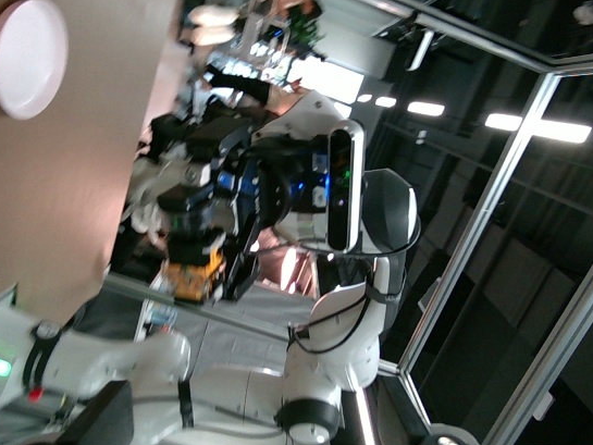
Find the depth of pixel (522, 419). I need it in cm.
96.4 cm
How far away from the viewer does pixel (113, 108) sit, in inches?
41.3 in
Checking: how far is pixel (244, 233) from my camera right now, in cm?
34.4 cm
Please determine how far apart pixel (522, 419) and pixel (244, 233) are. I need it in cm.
94.5 cm
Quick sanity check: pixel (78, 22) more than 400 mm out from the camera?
yes
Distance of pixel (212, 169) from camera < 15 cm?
no
